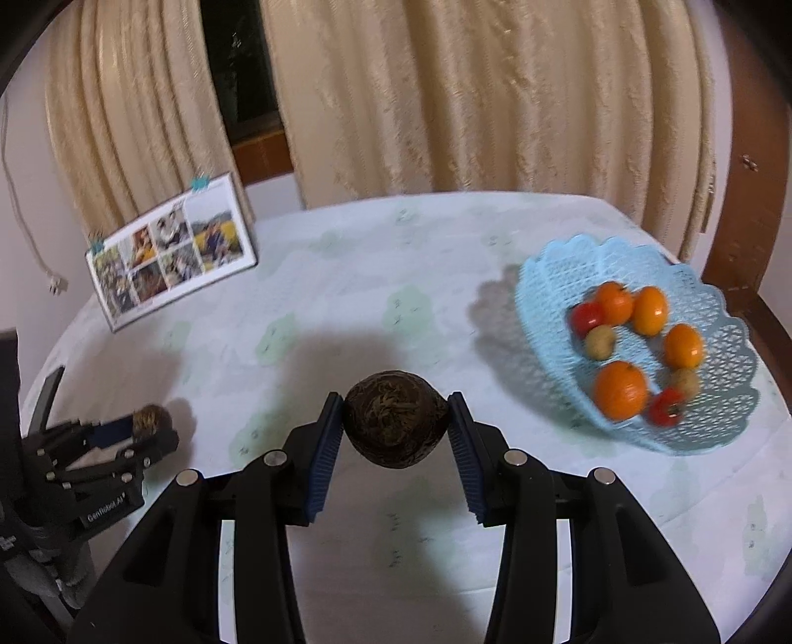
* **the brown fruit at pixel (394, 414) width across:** 4.0 cm
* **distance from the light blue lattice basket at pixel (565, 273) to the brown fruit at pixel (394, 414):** 20.6 cm
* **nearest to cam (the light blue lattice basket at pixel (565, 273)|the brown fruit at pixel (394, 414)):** the brown fruit
